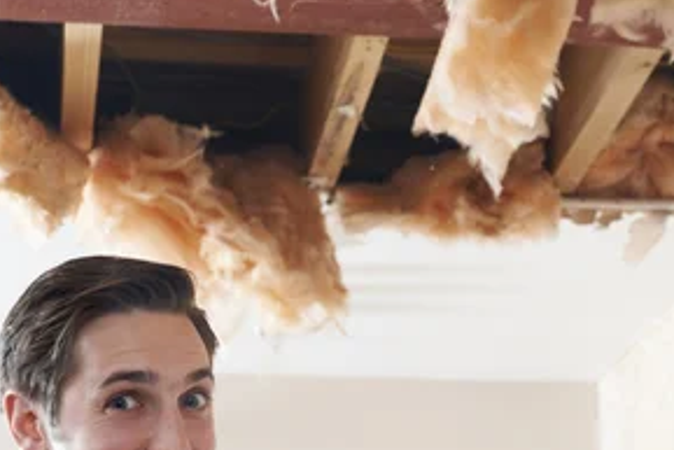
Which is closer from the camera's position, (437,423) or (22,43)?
(22,43)

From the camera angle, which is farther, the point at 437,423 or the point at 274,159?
the point at 437,423

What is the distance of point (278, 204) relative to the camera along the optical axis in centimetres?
296

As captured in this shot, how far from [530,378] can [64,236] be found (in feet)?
4.87

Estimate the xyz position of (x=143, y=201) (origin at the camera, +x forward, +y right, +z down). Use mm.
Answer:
(2848, -318, -38)

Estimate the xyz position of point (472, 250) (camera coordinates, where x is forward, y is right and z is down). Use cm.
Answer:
(347, 27, 5)

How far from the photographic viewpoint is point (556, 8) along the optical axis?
225 cm

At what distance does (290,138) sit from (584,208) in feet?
1.79

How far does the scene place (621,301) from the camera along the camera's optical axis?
383 cm

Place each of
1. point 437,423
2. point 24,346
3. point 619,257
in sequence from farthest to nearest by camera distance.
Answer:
point 437,423, point 619,257, point 24,346

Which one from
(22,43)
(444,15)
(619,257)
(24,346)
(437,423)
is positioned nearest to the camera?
(24,346)

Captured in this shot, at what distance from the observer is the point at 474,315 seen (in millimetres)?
3925

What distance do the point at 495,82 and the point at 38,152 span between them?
0.80 m

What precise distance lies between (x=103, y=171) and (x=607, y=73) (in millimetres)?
837

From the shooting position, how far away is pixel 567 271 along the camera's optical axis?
143 inches

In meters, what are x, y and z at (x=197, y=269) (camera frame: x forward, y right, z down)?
(2.95, -0.24, 0.08)

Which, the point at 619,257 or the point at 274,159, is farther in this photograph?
the point at 619,257

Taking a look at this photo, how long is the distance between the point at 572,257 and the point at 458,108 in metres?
1.23

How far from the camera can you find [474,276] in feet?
11.9

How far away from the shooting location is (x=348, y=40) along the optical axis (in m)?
2.52

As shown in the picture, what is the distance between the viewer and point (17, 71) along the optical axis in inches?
113

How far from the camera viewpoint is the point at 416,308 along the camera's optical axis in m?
3.85

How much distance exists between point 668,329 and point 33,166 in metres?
1.70
